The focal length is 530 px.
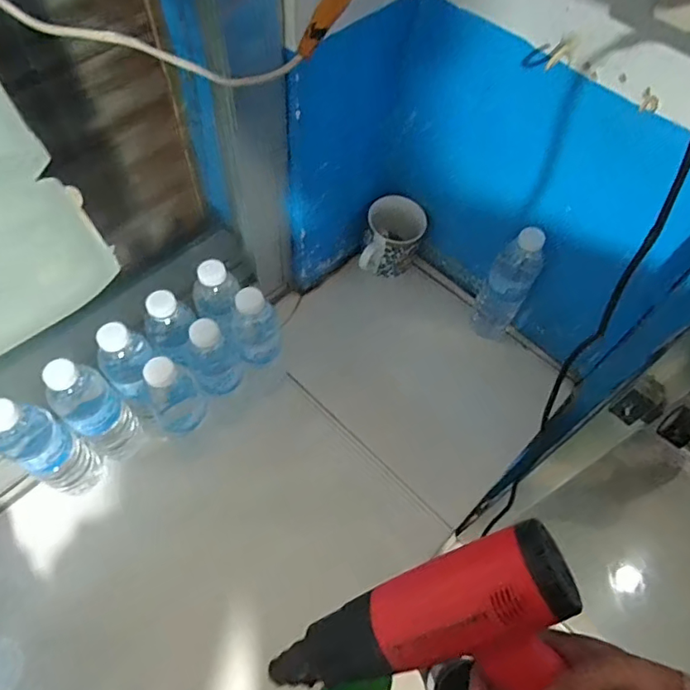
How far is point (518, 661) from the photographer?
41.1cm

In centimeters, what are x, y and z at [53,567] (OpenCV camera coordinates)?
(-34.6, 26.4, 63.0)

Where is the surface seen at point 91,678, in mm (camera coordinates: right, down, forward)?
(-278, 365, 582)

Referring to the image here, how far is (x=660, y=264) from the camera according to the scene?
0.590m

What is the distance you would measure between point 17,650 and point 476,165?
78.0 centimetres

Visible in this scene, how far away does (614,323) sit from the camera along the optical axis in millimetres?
682

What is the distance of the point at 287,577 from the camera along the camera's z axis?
2.198 feet

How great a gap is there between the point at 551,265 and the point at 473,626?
0.481 metres

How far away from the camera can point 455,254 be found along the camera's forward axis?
833 millimetres

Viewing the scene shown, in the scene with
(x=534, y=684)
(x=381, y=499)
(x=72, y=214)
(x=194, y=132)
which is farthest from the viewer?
(x=194, y=132)

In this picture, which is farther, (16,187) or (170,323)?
(170,323)

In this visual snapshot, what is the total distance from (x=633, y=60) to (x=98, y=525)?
2.521ft

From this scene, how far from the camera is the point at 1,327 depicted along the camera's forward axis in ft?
1.643

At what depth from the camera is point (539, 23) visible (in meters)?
0.528

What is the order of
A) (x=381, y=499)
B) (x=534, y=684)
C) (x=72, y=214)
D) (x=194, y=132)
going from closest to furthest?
(x=534, y=684), (x=72, y=214), (x=381, y=499), (x=194, y=132)

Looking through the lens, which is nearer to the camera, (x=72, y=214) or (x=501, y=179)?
(x=72, y=214)

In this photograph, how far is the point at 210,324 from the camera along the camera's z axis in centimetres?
57.5

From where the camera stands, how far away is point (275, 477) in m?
0.723

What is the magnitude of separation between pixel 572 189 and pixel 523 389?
1.170ft

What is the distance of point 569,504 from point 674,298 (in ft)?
3.206

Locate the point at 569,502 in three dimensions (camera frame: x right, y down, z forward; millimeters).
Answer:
(597, 419, 1413)

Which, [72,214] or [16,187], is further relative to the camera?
[72,214]

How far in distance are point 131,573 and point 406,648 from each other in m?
0.395
